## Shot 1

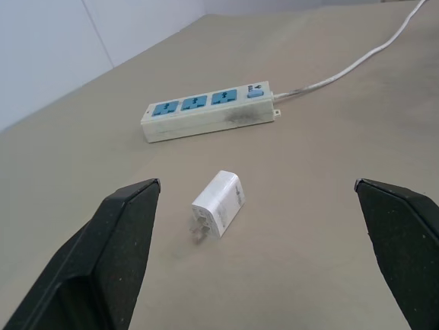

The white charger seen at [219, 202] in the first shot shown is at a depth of 23.8cm.
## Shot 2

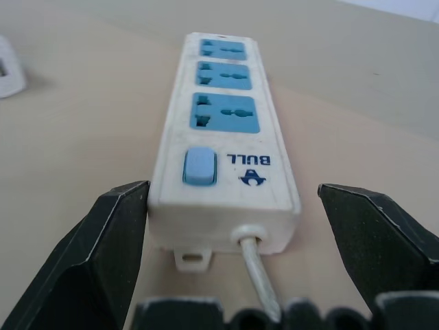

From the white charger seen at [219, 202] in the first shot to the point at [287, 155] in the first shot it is 11.3cm.
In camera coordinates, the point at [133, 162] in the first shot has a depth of 37.7cm.
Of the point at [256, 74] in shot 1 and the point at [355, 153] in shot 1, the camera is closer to the point at [355, 153] in shot 1.
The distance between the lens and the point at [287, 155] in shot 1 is 31.6cm.
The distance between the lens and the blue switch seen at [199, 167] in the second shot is 10.1cm.
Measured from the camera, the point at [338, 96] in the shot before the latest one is 37.5cm away.
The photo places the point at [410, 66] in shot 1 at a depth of 39.0cm.
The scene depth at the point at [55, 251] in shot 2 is 6.0cm.
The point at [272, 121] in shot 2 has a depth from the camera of 13.5cm.
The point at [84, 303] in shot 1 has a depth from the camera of 6.1cm.
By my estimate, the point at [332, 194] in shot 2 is 9.5cm from the camera.
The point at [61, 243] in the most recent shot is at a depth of 6.2cm.
